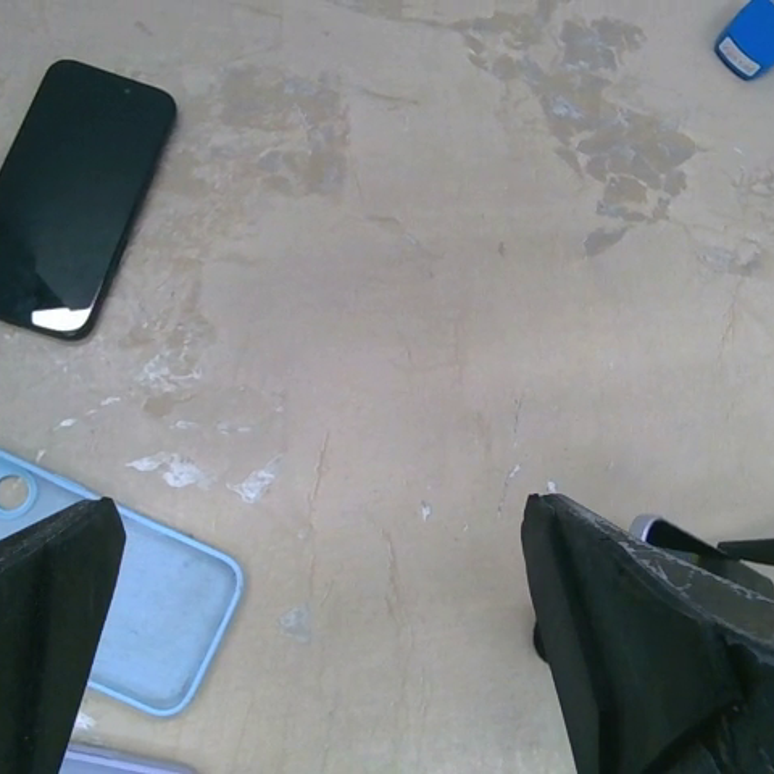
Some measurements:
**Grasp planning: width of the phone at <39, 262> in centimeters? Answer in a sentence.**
The real-world width of the phone at <39, 262> is close to 7.1 centimetres.

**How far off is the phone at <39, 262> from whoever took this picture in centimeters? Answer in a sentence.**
Relative to the camera, the phone at <39, 262> sits at a depth of 34.3 centimetres.

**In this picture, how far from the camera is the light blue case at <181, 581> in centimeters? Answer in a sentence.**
The z-distance from the camera to the light blue case at <181, 581> is 32.6 centimetres.

